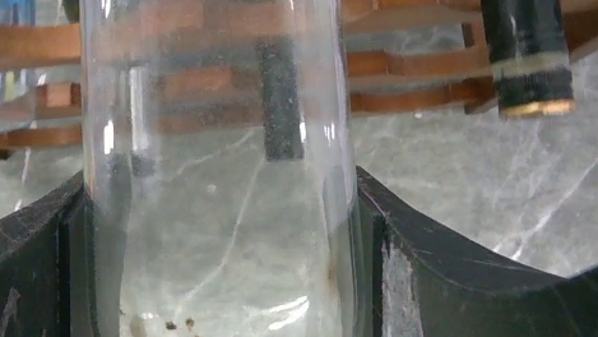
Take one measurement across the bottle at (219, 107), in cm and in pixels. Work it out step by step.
Real size ≈ 5.5 cm
Opposite edges: (85, 112), (345, 103)
Size in the image = √((345 - 85)² + (112 - 103)²) = 260 px
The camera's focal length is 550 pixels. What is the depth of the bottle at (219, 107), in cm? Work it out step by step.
Distance = focal length × real size / size in the image = 550 × 5.5 / 260 = 11.6 cm
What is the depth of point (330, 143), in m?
0.116
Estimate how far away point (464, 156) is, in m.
0.465
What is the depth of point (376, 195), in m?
0.115
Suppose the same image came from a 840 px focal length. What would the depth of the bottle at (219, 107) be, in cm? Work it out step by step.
Distance = focal length × real size / size in the image = 840 × 5.5 / 260 = 17.8 cm
